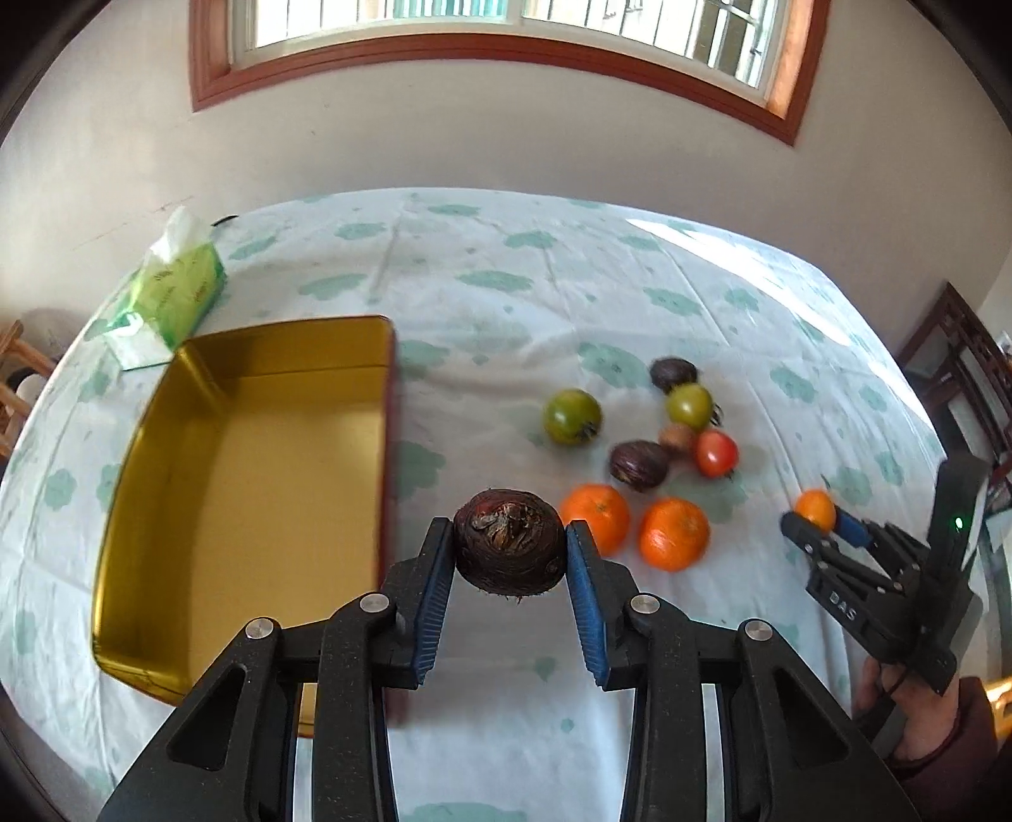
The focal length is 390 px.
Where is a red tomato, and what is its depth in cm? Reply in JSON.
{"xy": [715, 449], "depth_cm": 22.8}
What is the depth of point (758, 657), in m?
0.052
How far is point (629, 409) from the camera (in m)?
0.272
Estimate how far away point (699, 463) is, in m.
0.236
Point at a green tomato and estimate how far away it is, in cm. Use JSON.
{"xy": [570, 418], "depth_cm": 22.7}
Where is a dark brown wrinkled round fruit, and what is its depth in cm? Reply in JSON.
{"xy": [507, 535], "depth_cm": 11.1}
